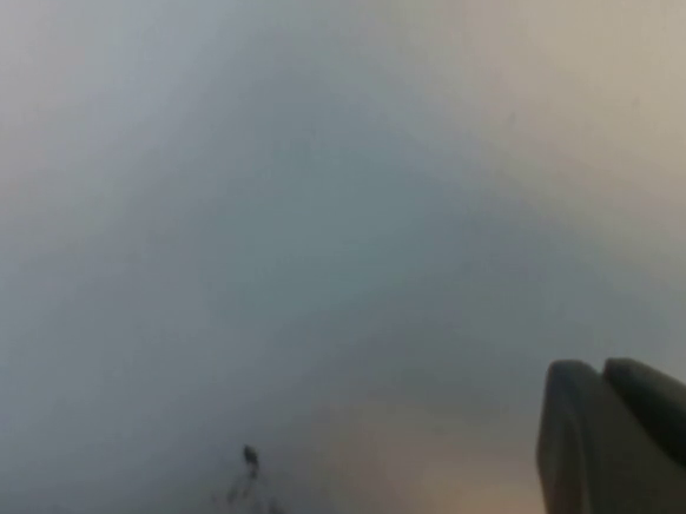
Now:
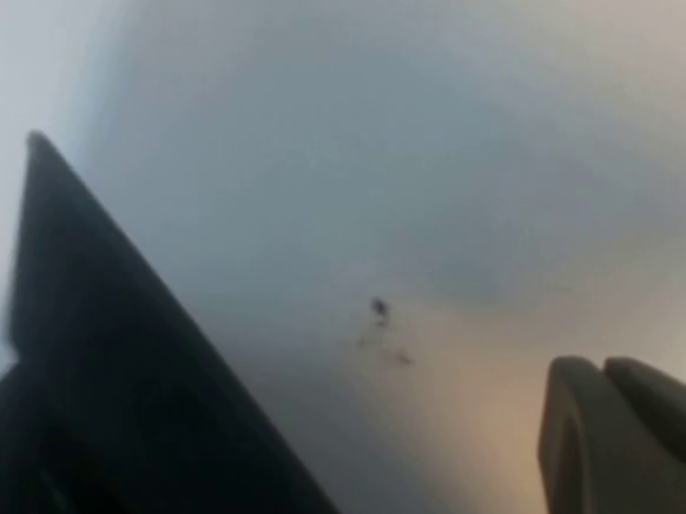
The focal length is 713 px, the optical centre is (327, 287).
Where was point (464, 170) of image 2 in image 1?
[334, 302]
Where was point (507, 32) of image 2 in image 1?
[366, 168]
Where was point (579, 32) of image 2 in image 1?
[433, 167]
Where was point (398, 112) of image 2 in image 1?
[266, 246]
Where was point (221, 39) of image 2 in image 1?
[87, 177]
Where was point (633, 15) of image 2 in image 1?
[483, 151]
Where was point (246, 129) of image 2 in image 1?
[114, 265]
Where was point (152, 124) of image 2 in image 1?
[16, 263]
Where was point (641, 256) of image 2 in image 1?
[511, 385]
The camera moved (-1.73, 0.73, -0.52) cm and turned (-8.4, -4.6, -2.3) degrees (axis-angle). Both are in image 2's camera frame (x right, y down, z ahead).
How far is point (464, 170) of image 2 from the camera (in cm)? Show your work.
Same point in image 1: (334, 302)
Lens distortion: small
With the camera's turn undone = (334, 302) rotated by (8.4, 4.6, 2.3) degrees = (393, 198)
Disparity in x = 393 - 464 = -71 px
Pixels from centre = 393 - 327 = 66 px
Depth = (focal length × move right - pixels from centre × move ahead) / disparity = (713 × (-1.73) - 66 × (-0.52)) / (-71) = (-1233.49 - (-34.32)) / (-71) = -1199.17 / (-71) = 16.9 cm
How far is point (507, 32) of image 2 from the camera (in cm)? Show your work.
Same point in image 1: (366, 168)
Lens distortion: small
With the camera's turn undone = (366, 168) rotated by (8.4, 4.6, 2.3) degrees = (434, 59)
Disparity in x = 434 - 507 = -73 px
Pixels from centre = 434 - 327 = 107 px
Depth = (focal length × move right - pixels from centre × move ahead) / disparity = (713 × (-1.73) - 107 × (-0.52)) / (-73) = (-1233.49 - (-55.64)) / (-73) = -1177.85 / (-73) = 16.1 cm
